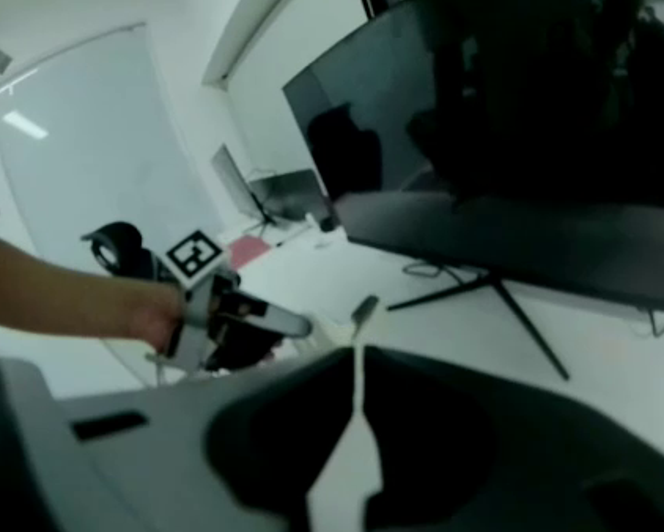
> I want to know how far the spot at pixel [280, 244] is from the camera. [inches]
Approximately 38.8in.
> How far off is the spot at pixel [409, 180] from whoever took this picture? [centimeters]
Approximately 31.0cm.
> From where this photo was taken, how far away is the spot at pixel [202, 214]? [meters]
Approximately 1.571m.
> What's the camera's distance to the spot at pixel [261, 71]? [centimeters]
Approximately 98.0cm.
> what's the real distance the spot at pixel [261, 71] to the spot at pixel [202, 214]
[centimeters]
Approximately 102.9cm.
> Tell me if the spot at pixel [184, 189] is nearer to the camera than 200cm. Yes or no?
Yes.
